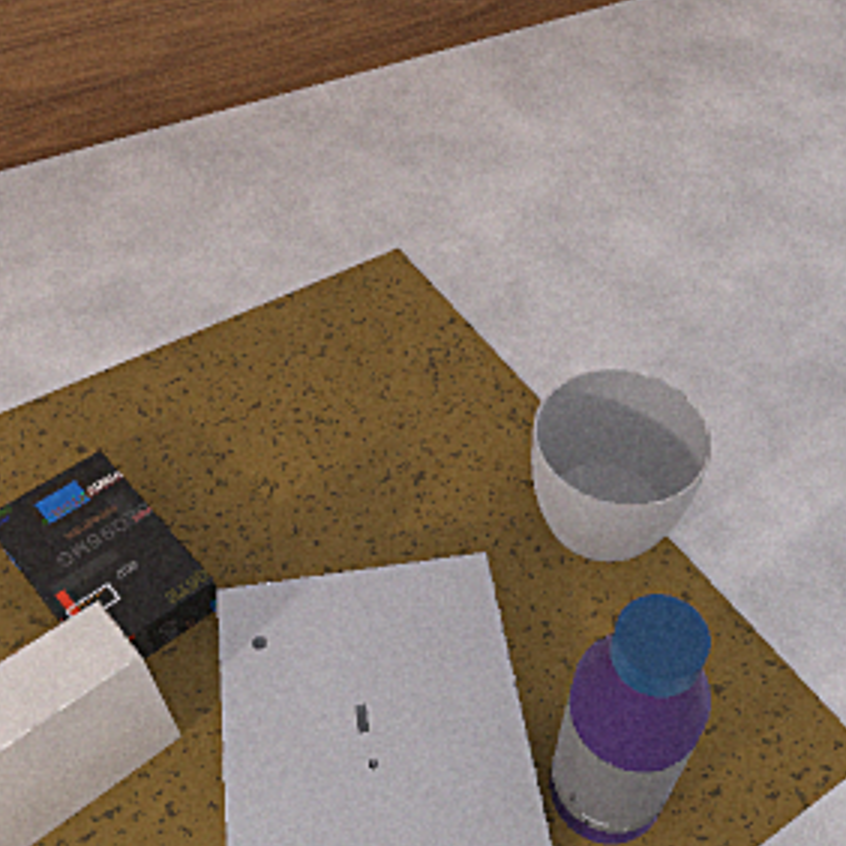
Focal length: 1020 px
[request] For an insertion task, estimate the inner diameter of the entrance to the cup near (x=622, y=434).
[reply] About 7.8 centimeters.
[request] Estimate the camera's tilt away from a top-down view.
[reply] About 40°.
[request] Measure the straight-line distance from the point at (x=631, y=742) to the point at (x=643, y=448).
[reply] About 20.8 centimeters.
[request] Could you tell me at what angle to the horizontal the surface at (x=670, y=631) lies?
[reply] About 0°.
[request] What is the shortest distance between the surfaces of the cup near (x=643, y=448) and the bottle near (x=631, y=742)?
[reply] About 7.6 centimeters.
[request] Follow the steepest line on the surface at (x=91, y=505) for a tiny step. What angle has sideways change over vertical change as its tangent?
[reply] About 90°.
